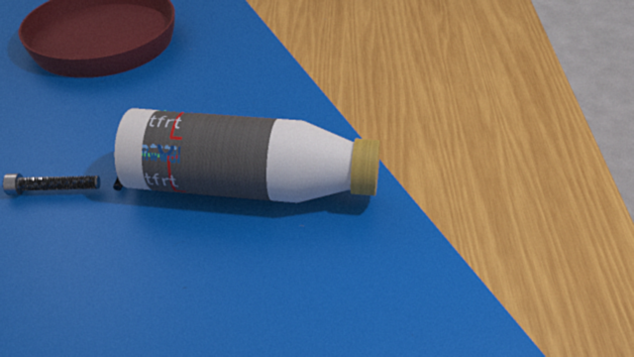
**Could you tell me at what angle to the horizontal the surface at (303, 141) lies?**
~26°

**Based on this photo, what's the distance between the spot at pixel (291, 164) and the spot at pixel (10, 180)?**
~162 mm

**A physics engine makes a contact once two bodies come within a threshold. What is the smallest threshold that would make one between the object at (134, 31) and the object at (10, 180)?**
~109 mm

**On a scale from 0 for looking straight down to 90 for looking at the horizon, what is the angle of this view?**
~49°

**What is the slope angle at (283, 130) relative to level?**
~4°

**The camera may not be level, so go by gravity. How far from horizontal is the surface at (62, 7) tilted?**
~75°

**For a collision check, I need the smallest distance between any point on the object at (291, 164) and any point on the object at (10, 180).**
~18 mm

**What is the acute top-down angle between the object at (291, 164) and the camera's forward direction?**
~80°

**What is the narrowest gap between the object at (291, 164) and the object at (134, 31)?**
~96 mm

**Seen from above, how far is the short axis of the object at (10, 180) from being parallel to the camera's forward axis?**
~1°

